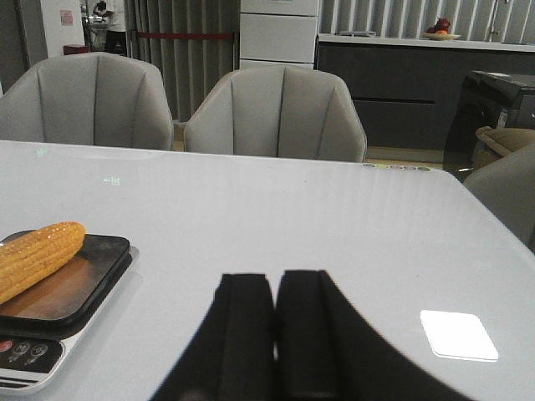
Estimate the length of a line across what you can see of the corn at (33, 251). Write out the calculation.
Physical size: about 4.3 cm
Opposite edges: (24, 235), (48, 275)
Size in pixels = sqrt((48 - 24)^2 + (275 - 235)^2) = 47 px
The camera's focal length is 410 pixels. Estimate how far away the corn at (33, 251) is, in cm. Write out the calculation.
Distance = focal length * physical size / size in pixels = 410 * 4.3 / 47 = 37.5 cm
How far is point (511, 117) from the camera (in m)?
1.59
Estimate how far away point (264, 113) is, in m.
1.16
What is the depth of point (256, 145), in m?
1.17
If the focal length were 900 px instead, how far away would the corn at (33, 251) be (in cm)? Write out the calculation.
Distance = focal length * physical size / size in pixels = 900 * 4.3 / 47 = 82.3 cm
